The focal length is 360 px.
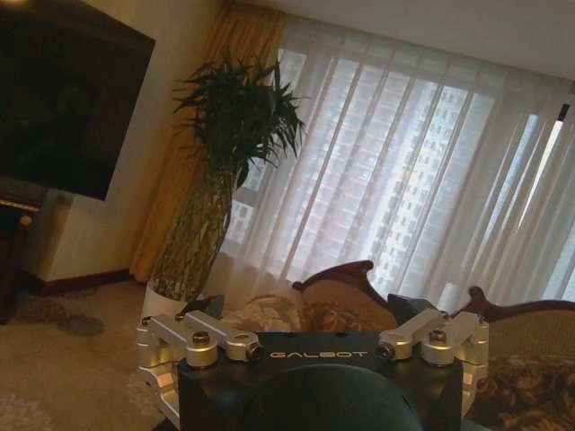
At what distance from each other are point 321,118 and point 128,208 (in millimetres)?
1514

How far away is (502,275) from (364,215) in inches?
37.72

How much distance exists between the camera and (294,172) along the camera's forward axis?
2.588 metres

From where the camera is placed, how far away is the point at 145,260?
2658mm

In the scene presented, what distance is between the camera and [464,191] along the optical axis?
2.316m

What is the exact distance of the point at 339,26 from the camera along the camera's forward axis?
2.513 meters

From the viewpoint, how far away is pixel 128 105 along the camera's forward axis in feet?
6.137

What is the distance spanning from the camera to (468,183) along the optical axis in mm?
2312

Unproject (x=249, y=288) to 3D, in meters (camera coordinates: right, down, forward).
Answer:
(-0.285, 0.522, 2.650)

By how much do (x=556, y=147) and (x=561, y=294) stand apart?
3.032 ft

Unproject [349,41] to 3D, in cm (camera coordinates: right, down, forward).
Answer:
(43.9, -126.3, 250.8)

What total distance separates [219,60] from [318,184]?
1.116m

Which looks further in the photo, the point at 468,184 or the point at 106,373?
the point at 468,184

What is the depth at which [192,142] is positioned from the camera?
2.563 m

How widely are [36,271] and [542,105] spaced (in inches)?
129.22

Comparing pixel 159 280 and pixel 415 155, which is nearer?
pixel 159 280

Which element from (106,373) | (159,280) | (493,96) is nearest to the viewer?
(106,373)

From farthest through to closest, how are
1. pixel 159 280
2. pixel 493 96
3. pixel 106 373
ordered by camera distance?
pixel 493 96, pixel 159 280, pixel 106 373

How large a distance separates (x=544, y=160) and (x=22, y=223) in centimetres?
294.5

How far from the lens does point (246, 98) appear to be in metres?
1.800

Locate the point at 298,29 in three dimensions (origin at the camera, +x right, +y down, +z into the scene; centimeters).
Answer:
(8.5, -140.5, 260.6)

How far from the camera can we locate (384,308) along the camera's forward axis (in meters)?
1.798

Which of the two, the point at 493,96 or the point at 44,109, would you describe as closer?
the point at 44,109
